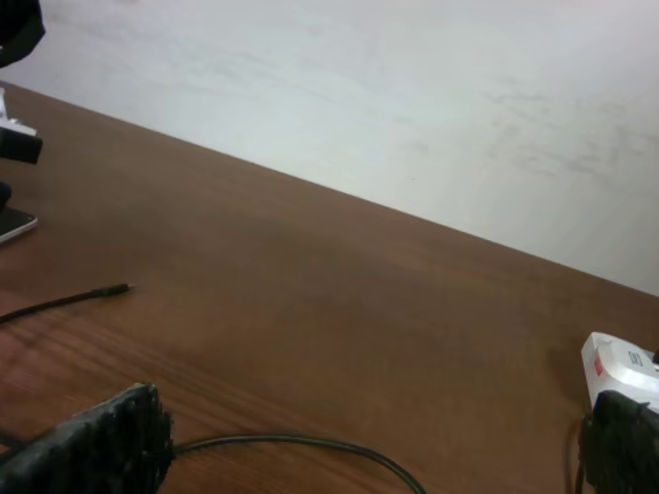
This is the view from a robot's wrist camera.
(1) How much more must the gripper move forward for its fingers to be level with the white adapter @ column 621, row 368?
Solution: 19.7 centimetres
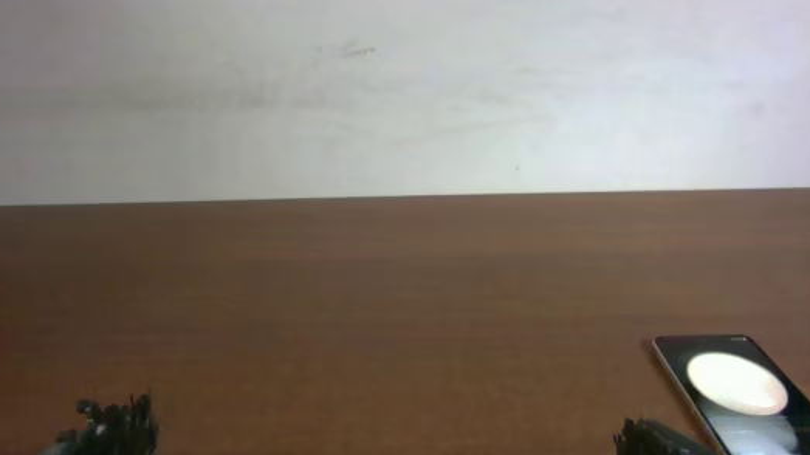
(2) How much more must the gripper move forward for its fingers to be level with the phone?
Solution: 14.9 centimetres
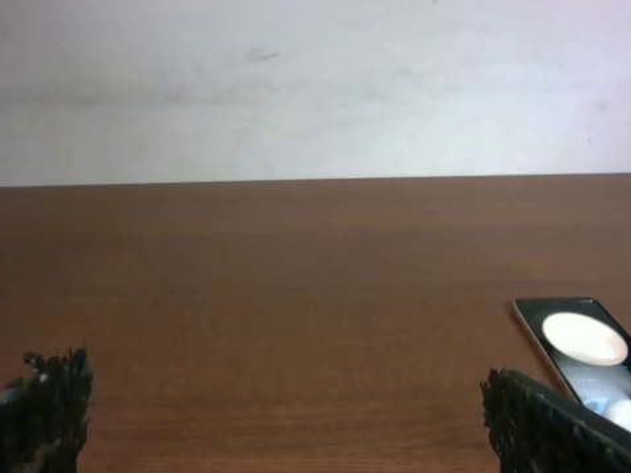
(3) How much more must the gripper move forward for its fingers to be level with the phone?
Solution: 15.4 centimetres
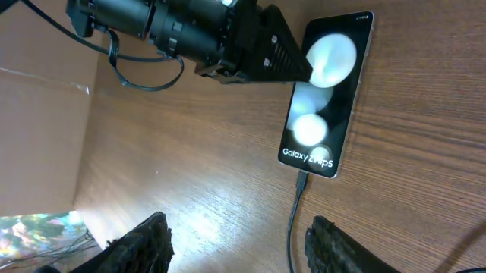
(4) How much more must the gripper move forward for its fingers to be level with the phone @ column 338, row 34?
Solution: 20.2 centimetres
